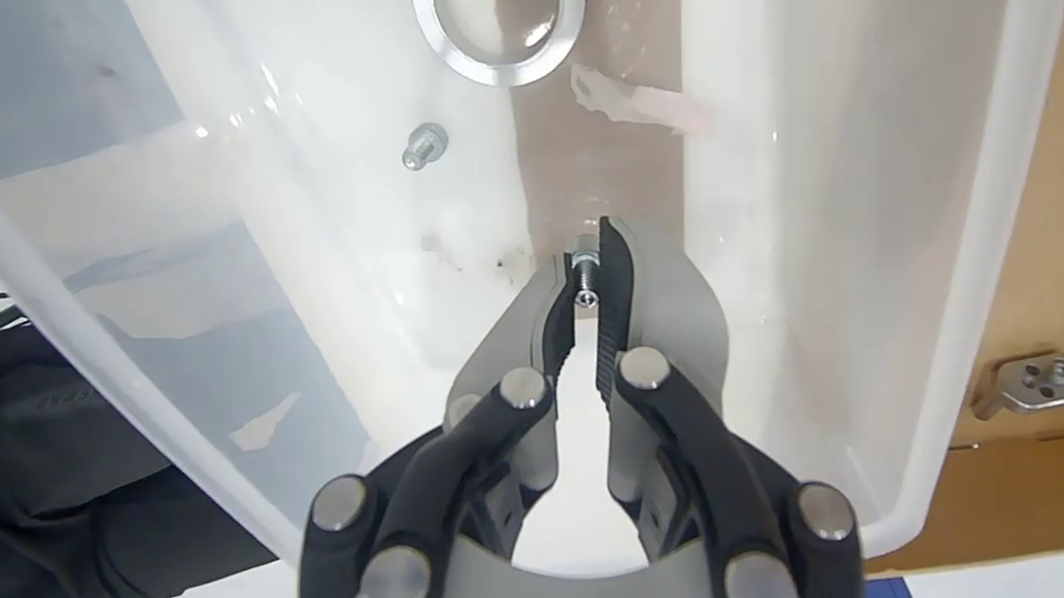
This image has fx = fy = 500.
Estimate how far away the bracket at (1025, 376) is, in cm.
24.1
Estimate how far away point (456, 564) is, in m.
0.062
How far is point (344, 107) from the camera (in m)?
0.169
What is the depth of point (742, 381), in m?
0.248
